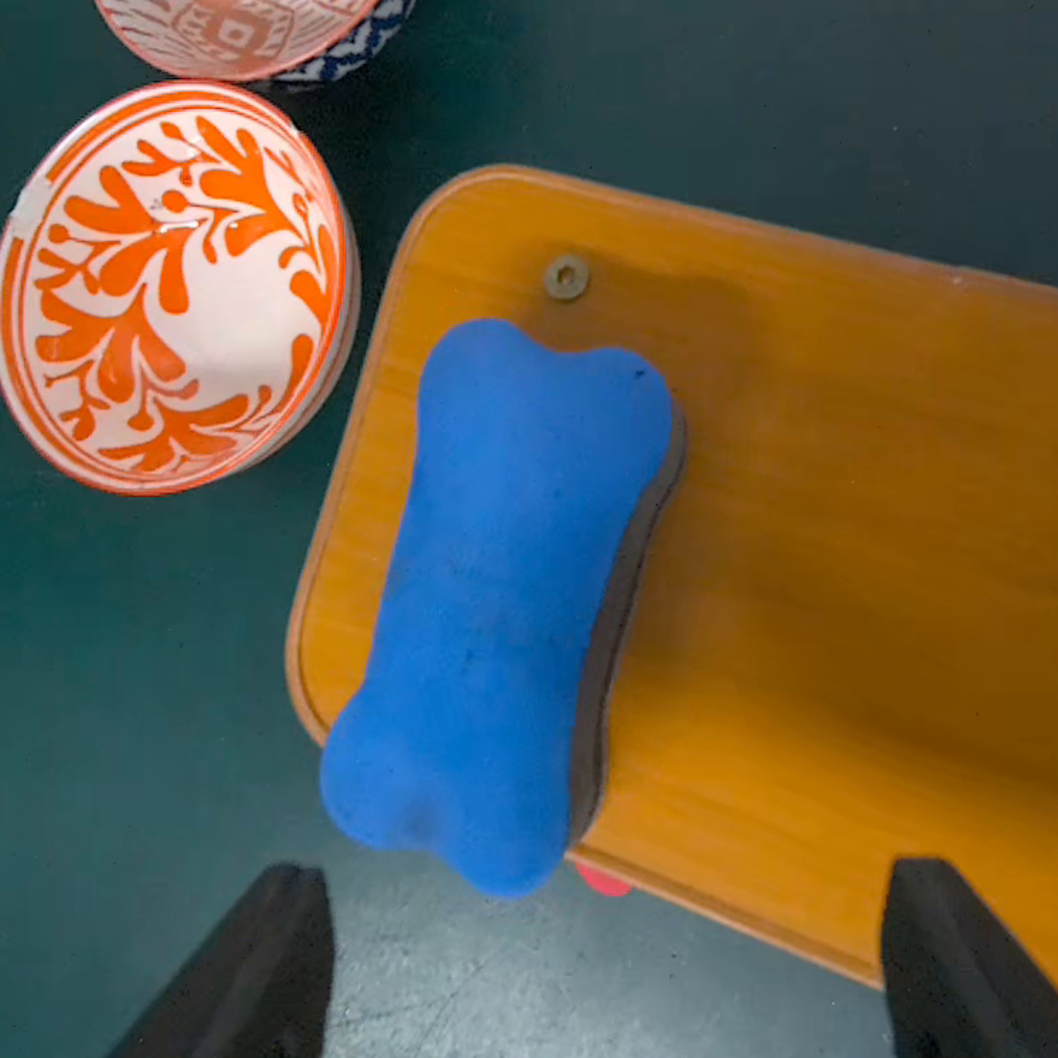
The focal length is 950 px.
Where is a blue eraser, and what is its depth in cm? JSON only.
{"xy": [462, 772], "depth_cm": 12.7}
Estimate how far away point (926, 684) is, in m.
0.141
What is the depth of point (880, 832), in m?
0.139
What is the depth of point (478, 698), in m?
0.129
